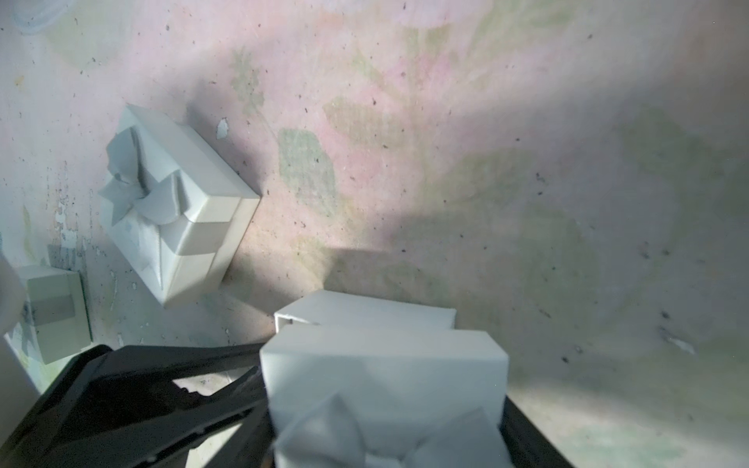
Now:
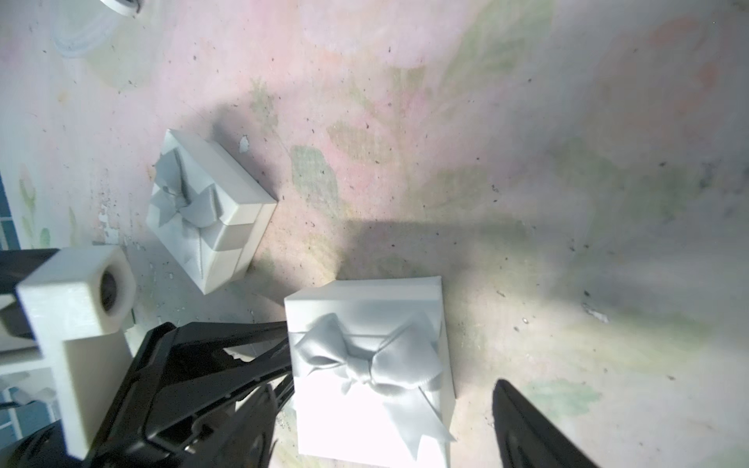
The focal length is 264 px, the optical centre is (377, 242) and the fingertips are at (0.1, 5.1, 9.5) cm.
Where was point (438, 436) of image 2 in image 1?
out of view
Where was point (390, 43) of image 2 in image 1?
[405, 0]
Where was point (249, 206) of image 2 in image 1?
[222, 200]
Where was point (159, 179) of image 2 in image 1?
[111, 165]
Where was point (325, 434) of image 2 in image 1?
out of view
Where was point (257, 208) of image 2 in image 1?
[234, 203]
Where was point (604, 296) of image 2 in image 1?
[689, 319]
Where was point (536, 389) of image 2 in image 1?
[591, 438]
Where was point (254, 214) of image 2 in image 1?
[230, 210]
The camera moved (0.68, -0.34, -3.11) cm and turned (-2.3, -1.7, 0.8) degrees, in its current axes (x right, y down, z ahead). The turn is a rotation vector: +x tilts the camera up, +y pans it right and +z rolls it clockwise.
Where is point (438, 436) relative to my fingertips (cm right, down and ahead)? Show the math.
In image 1: out of view, so can't triangulate
Depth by eye ≈ 10.9 cm
Right of the camera ≈ 2.5 cm
Down from the camera ≈ 7.5 cm
Offset = (right, down, depth) - fingertips = (2.5, 7.5, 10.9) - (0.1, 5.1, 9.5) = (2.4, 2.4, 1.4) cm
If I closed now, would that point be between the fingertips? no
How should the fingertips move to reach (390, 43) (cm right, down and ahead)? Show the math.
In image 1: (405, 0)
Lens distortion: small
Without the rotation = (405, 0) rotated by (2.3, 1.7, -0.8) degrees = (411, -22)
Parallax in y = -22 - 43 = -65 px
Pixels from centre = -22 - 242 = -264 px
Depth = (focal length · move down - pixels from centre · move ahead) / parallax = (264 · (-0.34) - (-264) · (-3.11)) / (-65) = (-89.76 - 821.04) / (-65) = -910.8 / (-65) = 14.0 cm
Right of the camera ≈ 0.7 cm
Down from the camera ≈ -9.9 cm
Offset = (right, down, depth) - fingertips = (0.7, -9.9, 14.0) - (0.1, 5.1, 9.5) = (0.6, -15.0, 4.5) cm
If I closed now, would that point be between the fingertips? no
